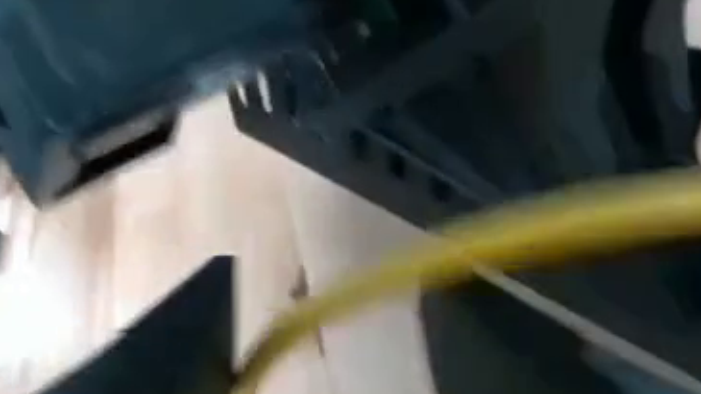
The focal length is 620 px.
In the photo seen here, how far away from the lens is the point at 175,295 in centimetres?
8.4

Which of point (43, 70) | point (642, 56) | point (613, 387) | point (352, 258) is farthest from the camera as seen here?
point (352, 258)

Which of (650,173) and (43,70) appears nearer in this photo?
(43,70)

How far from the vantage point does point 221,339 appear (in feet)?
0.247

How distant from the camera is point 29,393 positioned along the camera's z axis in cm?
26.1

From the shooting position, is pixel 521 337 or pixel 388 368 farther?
pixel 388 368

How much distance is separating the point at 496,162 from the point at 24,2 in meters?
0.098

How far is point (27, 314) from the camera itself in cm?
29.6

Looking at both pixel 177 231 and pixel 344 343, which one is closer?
pixel 344 343

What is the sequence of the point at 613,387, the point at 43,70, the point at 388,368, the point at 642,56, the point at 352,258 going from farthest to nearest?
the point at 352,258
the point at 388,368
the point at 642,56
the point at 43,70
the point at 613,387

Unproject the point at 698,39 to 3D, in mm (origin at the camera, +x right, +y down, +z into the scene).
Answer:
(124, -57, 235)

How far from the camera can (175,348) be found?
68 mm

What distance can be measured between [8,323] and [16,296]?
0.65 inches

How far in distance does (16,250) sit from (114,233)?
0.075 metres

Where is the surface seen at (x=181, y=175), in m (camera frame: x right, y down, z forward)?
(-0.088, -0.011, 0.314)

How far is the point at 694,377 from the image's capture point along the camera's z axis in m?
0.153

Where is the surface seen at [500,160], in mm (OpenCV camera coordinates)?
(32, -8, 138)

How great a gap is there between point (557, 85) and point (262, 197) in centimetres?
18.0

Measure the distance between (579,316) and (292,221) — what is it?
0.416 ft

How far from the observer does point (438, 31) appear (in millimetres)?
105

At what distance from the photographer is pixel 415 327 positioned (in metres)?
0.209

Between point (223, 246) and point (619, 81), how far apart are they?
187 millimetres

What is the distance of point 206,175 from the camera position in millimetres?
306
